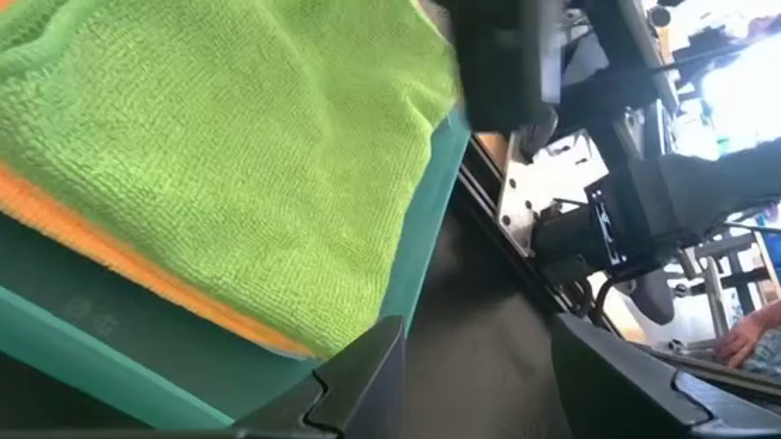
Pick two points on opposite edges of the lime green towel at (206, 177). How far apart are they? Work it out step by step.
Real size ≈ 16.5 cm
Edge pixels: (27, 177), (419, 177)
Size in the image = 419 - 27 = 392 px
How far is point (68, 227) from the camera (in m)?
0.132
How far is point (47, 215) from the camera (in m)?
0.128
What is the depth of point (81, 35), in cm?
13.8
